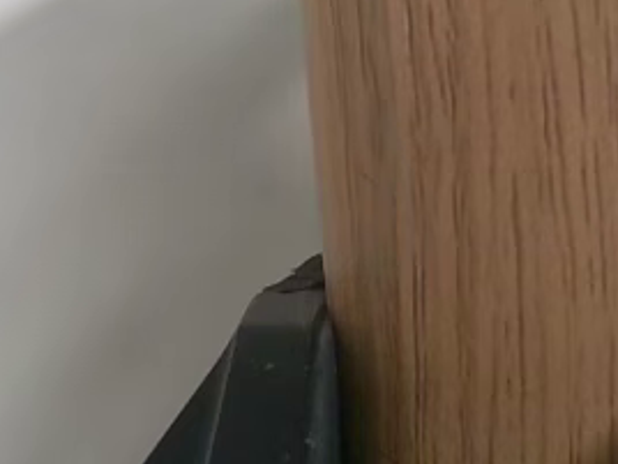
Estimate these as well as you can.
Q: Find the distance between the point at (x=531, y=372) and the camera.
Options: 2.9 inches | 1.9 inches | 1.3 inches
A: 2.9 inches
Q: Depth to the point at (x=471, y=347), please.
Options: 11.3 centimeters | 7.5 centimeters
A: 7.5 centimeters
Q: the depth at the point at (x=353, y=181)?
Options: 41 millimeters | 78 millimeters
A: 78 millimeters
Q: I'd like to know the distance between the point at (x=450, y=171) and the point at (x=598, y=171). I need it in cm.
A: 1.2 centimeters
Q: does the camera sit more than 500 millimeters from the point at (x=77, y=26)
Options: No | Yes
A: No
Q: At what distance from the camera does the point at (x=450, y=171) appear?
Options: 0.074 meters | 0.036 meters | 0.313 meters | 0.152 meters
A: 0.074 meters
